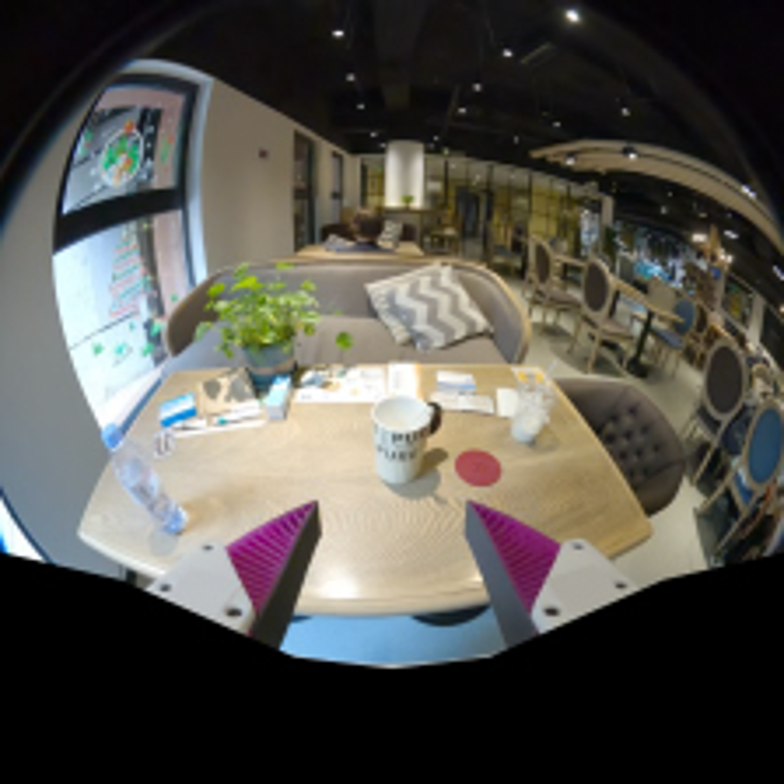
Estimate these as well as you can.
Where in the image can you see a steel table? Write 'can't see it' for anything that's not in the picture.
can't see it
